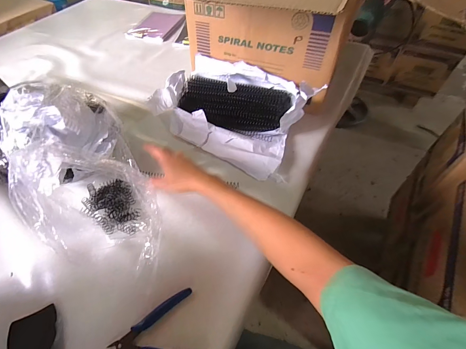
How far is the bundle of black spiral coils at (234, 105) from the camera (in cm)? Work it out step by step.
Edge pixels: (180, 96), (284, 114)
Actual size ≈ 24.2 cm
Size in the image = sqrt((284 - 180)^2 + (114 - 96)^2) = 106 px
Focal length ≈ 270 px
Depth = focal length * actual size / size in the image = 270 * 24.2 / 106 = 61.6 cm
